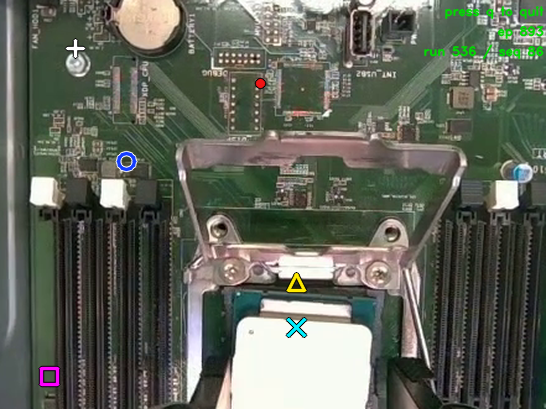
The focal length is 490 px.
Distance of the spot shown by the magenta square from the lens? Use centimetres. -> 16.8 centimetres
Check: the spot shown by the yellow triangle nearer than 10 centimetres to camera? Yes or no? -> no
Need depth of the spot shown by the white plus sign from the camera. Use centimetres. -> 15.8 centimetres
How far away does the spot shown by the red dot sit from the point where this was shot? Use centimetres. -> 15.8 centimetres
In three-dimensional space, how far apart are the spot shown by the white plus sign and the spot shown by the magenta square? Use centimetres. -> 11.0 centimetres
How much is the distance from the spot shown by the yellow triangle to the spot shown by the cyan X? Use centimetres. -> 1.4 centimetres
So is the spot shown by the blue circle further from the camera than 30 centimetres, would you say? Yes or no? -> no
